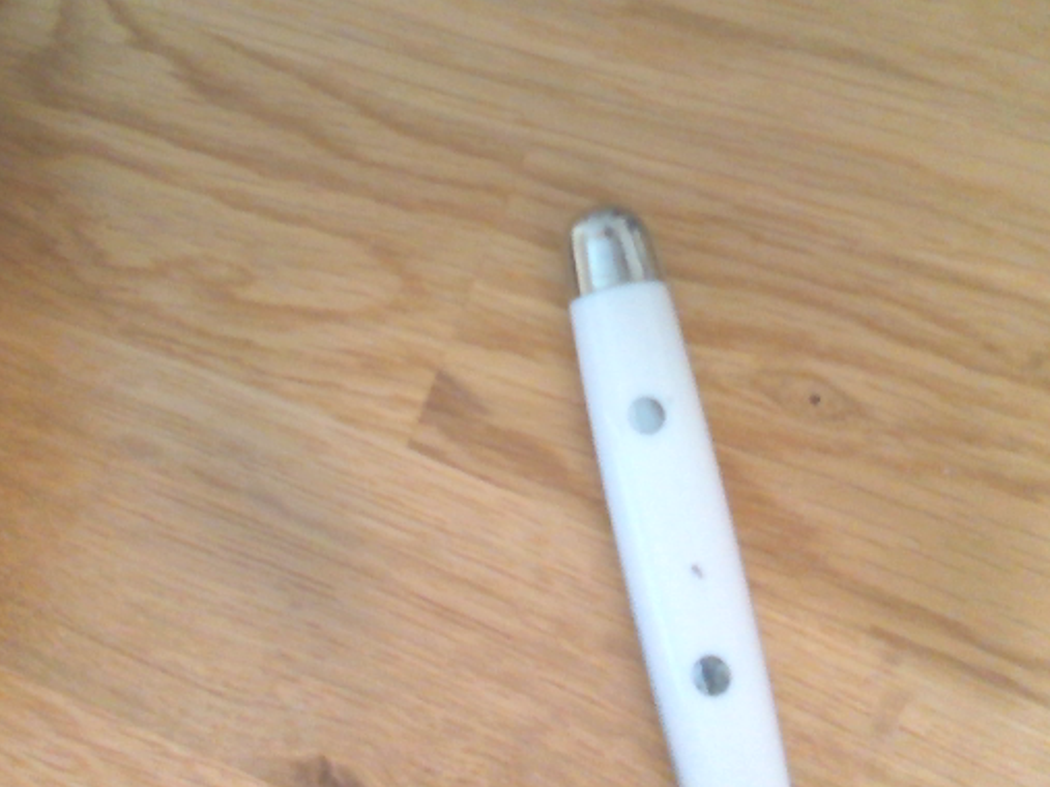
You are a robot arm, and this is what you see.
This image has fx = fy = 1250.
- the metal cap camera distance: 189 mm
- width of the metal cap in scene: 12 mm
